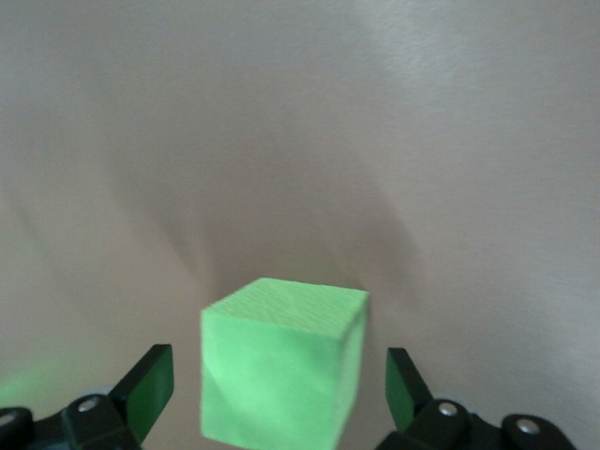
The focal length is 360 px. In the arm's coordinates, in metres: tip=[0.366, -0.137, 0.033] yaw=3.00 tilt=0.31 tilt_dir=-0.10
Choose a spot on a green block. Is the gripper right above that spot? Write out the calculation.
Green block: pixel (281, 370)
Spot straight below the gripper: (280, 366)
Error right in the image ~ 0.006 m
Error up in the image ~ 0.006 m
Image right, in the arm's axes = (cos(yaw), sin(yaw)) = (cos(3.00), sin(3.00)) = (-0.990, 0.141)
Image up, in the arm's axes = (-sin(yaw), cos(yaw)) = (-0.141, -0.990)
Move = error right * image right + error up * image up = 0.006 * (-0.990, 0.141) + 0.006 * (-0.141, -0.990) = (-0.007, -0.005) m
Target = tip + move = (0.366, -0.137) + (-0.007, -0.005) = (0.359, -0.142) m
Length of the move = sqrt((-0.007)**2 + (-0.005)**2) = 0.009 m
Lined up (within 0.02 m)? 0.009 < 0.02, so yes
